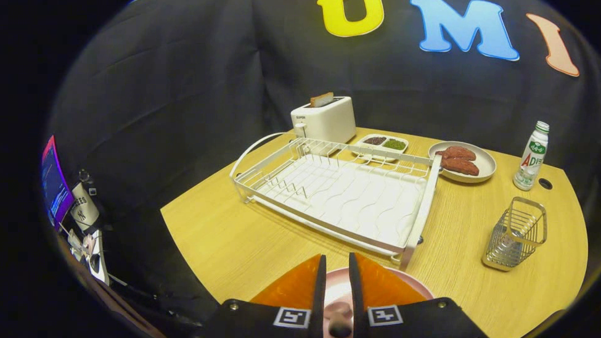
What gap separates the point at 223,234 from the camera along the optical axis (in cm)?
40.8

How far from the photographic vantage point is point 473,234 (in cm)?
24.1

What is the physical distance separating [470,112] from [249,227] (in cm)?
76.5

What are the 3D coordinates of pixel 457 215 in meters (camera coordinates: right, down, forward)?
(0.300, 0.104, 0.294)

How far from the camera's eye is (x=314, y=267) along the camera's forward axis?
0.371 ft

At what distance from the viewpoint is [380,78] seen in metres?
0.645

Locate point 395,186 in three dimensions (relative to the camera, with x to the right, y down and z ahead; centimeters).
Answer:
(20.8, 4.4, 40.8)

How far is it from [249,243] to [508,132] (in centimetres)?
84.5

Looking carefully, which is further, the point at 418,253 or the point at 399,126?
the point at 399,126

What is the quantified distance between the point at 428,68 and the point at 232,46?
0.876 m

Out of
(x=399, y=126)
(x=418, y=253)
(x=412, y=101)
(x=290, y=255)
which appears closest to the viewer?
(x=418, y=253)

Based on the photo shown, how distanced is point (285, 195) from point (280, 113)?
2.308 feet

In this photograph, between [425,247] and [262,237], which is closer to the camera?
[425,247]

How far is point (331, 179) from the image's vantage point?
1.618ft

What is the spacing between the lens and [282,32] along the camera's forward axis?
0.789 m

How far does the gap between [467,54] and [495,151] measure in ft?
1.331

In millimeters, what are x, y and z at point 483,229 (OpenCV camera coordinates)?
(325, 128, 237)

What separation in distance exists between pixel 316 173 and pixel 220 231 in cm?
29.7

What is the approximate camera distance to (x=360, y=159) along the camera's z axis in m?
0.552

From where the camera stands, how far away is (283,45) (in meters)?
0.829

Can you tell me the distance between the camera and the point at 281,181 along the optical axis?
53.4cm

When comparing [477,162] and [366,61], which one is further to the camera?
[366,61]

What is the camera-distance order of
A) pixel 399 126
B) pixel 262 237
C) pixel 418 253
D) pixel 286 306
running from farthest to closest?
pixel 399 126, pixel 262 237, pixel 418 253, pixel 286 306
